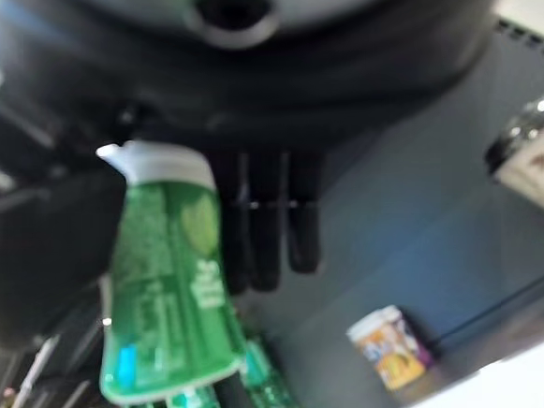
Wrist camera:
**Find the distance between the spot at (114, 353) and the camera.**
~71 mm

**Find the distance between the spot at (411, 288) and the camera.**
~396 mm

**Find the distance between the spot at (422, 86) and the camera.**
~63 mm

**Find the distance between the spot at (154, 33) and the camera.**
~45 mm

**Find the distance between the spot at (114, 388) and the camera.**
~69 mm

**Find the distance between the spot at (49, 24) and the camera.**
~39 mm

